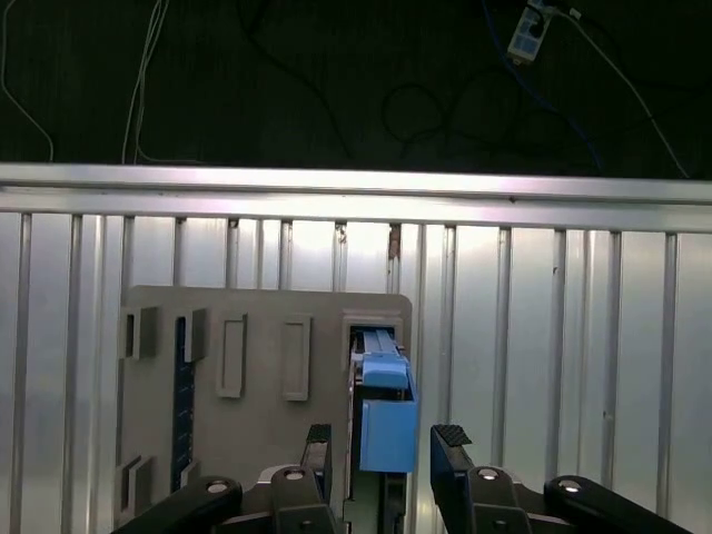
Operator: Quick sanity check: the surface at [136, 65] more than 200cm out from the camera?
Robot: no
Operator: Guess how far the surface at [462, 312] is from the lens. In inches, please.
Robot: 12.7in or so.
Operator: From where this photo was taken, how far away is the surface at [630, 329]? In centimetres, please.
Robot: Estimated at 31.8cm.
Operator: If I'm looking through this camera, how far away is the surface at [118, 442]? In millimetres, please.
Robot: It's about 327mm away.
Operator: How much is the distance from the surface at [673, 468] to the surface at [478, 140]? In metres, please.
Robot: I'd say 0.973m.
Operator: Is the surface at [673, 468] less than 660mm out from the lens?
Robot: yes
